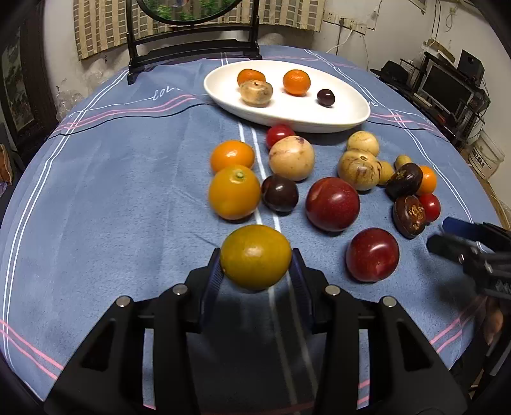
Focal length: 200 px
the yellow-orange citrus fruit span across: 3.8 cm
the black wooden stand distance to camera: 39.5 cm
lens-to-yellow-orange citrus fruit distance: 9.6 cm
sensor-to-white oval plate distance: 26.6 cm
